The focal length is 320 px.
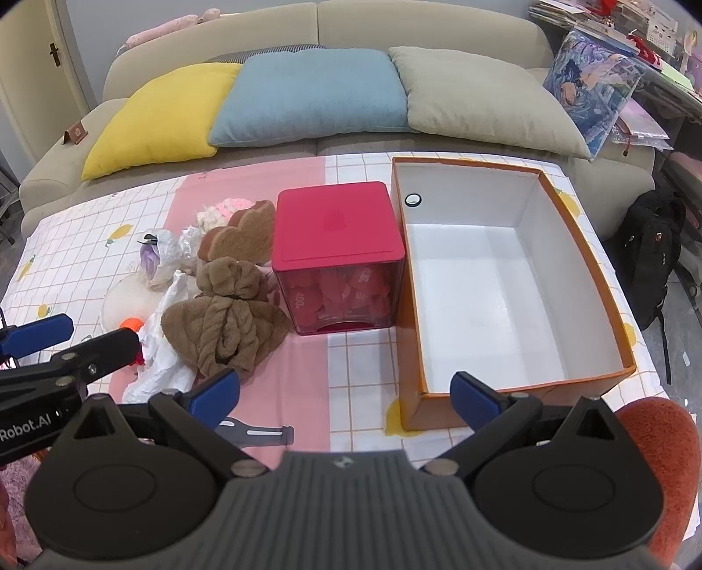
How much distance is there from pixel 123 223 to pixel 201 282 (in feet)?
1.230

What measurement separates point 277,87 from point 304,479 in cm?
75.8

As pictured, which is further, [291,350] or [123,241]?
[123,241]

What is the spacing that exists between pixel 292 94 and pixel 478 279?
1.718 ft

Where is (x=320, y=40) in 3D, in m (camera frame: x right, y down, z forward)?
(-0.097, -0.960, 0.958)

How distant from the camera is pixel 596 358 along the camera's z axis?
0.271 metres

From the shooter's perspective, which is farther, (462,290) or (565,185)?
(565,185)

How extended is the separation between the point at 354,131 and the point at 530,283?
0.465m

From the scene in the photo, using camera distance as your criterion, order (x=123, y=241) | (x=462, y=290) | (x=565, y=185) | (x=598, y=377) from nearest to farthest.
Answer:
(x=598, y=377)
(x=462, y=290)
(x=123, y=241)
(x=565, y=185)

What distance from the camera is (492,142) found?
0.602 metres

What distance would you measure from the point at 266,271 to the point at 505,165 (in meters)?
0.351

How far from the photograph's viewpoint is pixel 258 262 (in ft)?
1.397

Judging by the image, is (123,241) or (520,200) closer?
(520,200)

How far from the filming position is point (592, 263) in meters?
0.283

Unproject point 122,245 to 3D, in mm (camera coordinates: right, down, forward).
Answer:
(-415, -93, 501)

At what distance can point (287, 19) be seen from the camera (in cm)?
90.8

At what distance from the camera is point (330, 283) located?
0.316 m

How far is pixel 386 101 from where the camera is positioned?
0.594 meters

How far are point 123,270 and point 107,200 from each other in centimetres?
29.0

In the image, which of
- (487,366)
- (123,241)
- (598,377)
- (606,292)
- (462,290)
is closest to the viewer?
(598,377)

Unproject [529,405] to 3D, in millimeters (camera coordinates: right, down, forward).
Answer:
(52, 31, 79)

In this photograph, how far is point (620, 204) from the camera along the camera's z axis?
68.8 cm

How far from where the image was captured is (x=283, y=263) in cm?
29.1
